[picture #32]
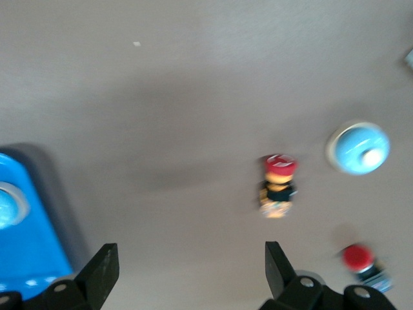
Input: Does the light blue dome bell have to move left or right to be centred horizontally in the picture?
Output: Left
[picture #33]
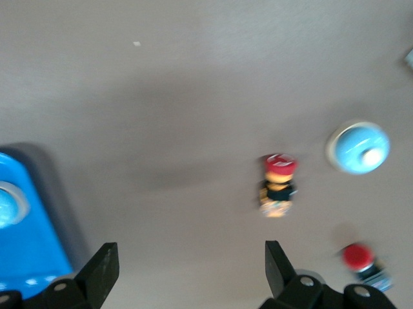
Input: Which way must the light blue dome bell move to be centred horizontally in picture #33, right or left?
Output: Left
